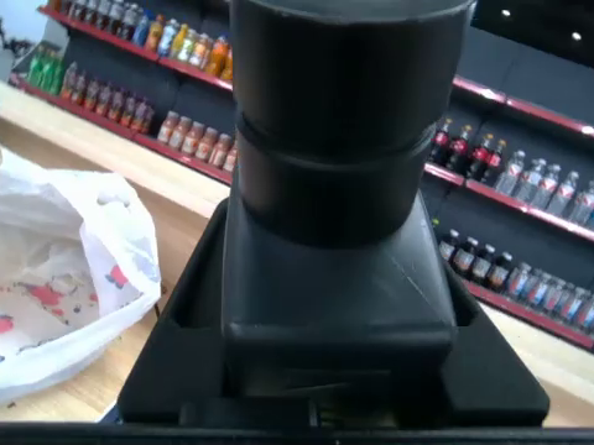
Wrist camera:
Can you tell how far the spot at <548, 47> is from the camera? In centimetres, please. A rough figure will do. 183 centimetres from the camera.
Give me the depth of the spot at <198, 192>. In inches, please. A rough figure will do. It's 21 inches away.
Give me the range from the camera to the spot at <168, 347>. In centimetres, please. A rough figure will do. Around 7 centimetres.
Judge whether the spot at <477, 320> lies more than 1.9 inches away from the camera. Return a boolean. true
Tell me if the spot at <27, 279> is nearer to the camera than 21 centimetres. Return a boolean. false
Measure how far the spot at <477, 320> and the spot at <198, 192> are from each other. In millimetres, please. Close to 476 millimetres.
